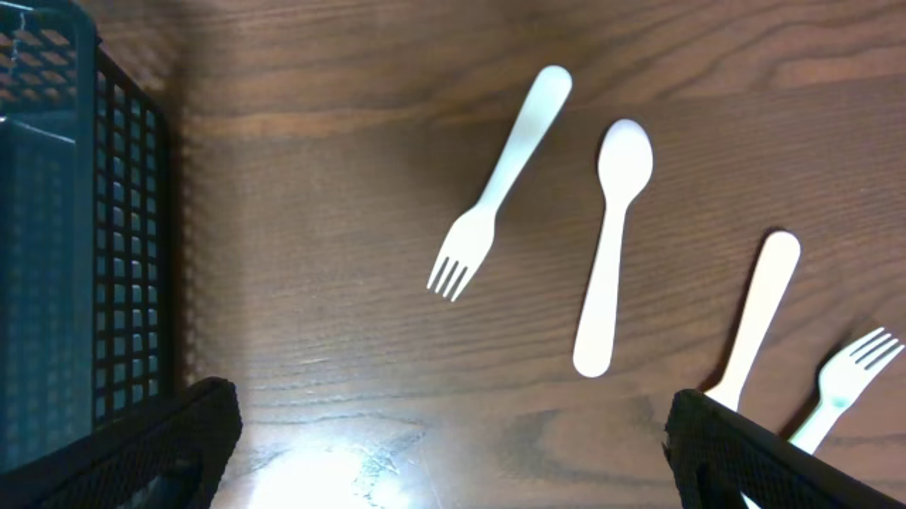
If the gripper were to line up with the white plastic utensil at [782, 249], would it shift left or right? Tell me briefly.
Right.
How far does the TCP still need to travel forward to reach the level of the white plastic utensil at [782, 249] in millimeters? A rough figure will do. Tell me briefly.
About 188 mm along the axis.
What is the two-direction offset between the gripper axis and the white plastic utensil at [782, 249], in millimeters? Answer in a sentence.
Shift 206 mm right and 45 mm down.
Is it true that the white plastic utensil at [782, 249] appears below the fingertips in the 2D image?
No.
